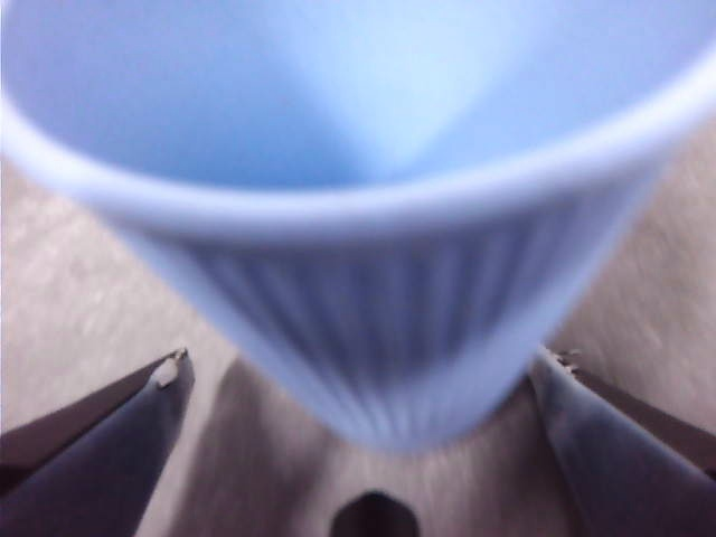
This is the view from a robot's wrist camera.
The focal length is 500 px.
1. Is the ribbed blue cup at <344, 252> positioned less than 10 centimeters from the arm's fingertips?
yes
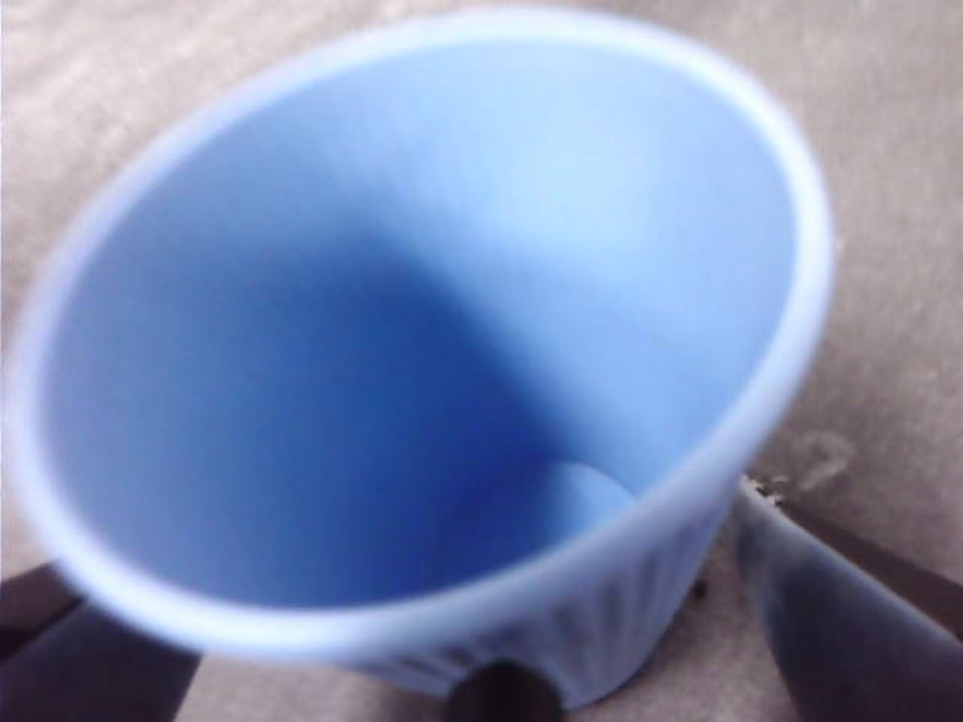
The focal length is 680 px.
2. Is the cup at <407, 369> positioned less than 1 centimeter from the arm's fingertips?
no
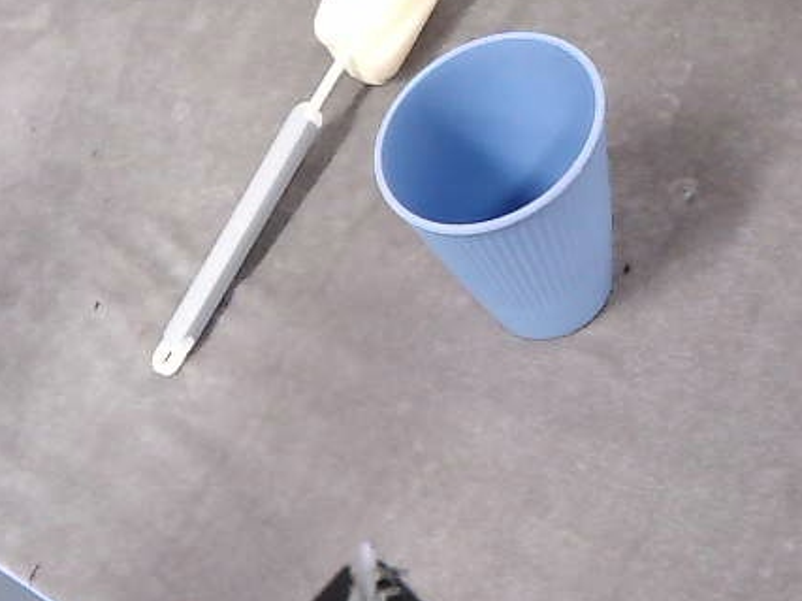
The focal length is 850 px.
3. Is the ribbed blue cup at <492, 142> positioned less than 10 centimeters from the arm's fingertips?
no
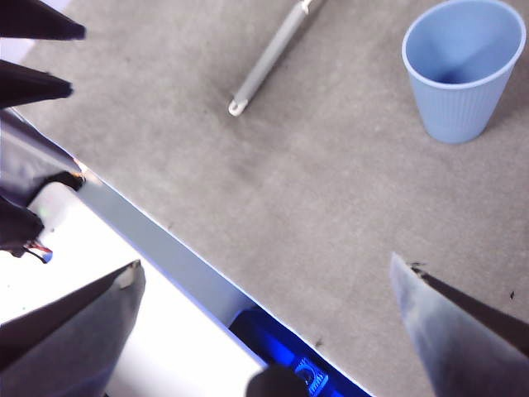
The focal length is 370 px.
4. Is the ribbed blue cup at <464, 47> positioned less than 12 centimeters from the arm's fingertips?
no
